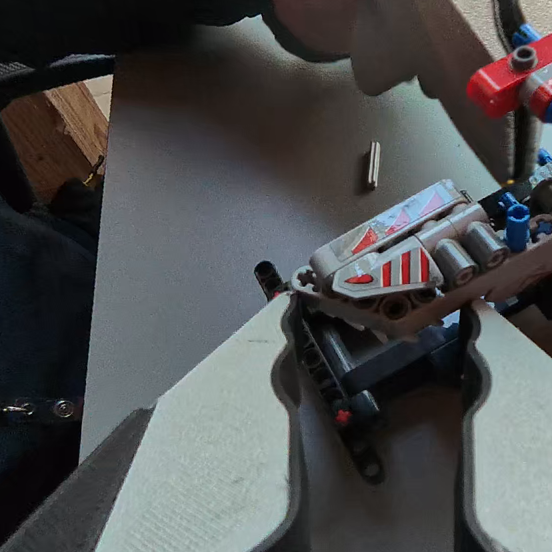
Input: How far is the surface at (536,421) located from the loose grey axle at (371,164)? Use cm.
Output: Best guess: 16.2 centimeters.
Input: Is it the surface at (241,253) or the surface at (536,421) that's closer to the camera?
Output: The surface at (536,421), by the look of it.
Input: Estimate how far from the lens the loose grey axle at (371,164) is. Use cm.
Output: The camera is 22.8 centimeters from the loose grey axle at (371,164).
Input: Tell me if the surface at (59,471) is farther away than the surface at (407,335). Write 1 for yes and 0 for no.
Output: 1
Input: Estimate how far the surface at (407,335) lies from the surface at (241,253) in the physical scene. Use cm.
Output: That's roughly 10.9 centimeters.
